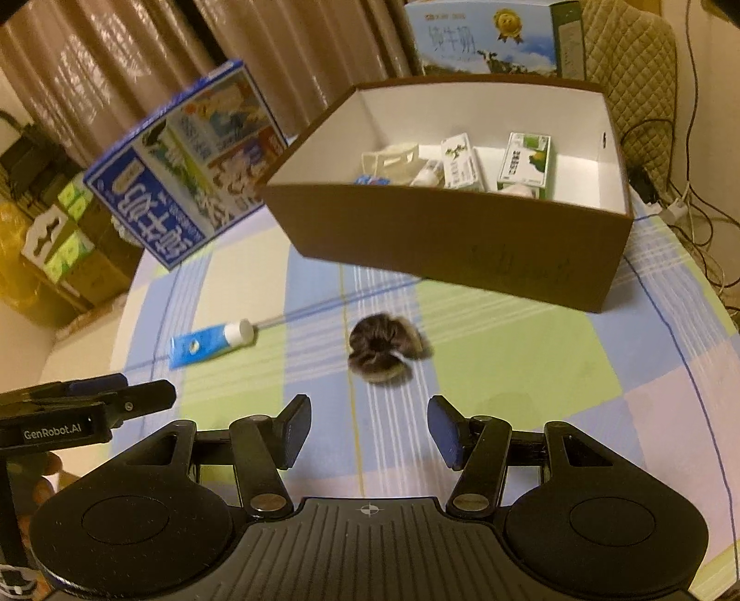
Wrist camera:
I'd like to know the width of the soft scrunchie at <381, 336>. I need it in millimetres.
Something like 62 mm.
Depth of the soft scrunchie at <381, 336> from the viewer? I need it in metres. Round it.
0.29 m or so.
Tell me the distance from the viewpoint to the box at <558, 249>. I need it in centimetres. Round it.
About 23 cm from the camera.
